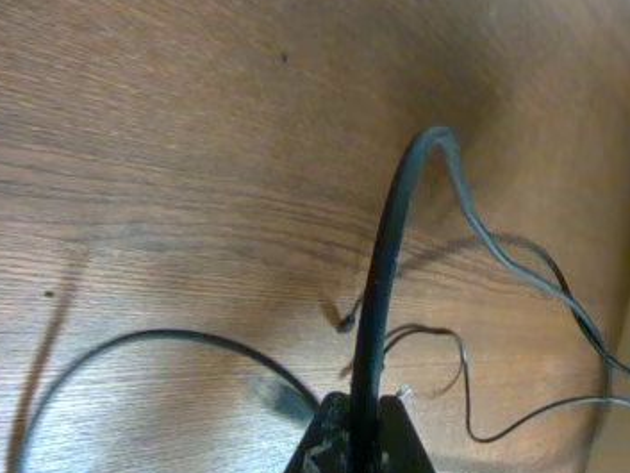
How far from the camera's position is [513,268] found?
559mm

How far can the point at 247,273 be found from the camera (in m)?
0.318

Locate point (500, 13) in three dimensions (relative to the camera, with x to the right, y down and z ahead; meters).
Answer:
(0.150, -0.181, 0.451)

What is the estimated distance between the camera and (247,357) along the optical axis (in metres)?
0.332

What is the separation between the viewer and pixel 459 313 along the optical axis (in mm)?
502

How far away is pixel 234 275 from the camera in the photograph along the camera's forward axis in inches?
12.31

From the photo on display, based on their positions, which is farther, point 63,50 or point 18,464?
point 18,464

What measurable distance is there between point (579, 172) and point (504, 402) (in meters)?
0.277

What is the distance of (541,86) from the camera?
0.529 m

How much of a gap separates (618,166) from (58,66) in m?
0.738

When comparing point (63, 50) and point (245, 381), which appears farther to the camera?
point (245, 381)

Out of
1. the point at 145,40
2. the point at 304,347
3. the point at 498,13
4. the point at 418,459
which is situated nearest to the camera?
the point at 418,459

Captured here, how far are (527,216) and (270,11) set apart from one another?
0.373 m

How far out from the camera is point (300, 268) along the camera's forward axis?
34.7 centimetres

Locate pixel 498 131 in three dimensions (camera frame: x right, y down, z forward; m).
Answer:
(0.159, -0.091, 0.486)

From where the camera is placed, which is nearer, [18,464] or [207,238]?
[18,464]

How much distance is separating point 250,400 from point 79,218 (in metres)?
0.151

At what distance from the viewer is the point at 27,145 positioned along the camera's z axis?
228 mm

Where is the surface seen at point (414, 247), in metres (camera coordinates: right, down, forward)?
(0.075, 0.008, 0.430)

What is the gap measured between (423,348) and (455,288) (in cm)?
6.0

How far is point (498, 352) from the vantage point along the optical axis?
586mm

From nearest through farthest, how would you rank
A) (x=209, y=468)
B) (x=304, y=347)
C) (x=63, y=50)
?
(x=63, y=50) → (x=209, y=468) → (x=304, y=347)

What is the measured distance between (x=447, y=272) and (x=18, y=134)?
1.102 ft
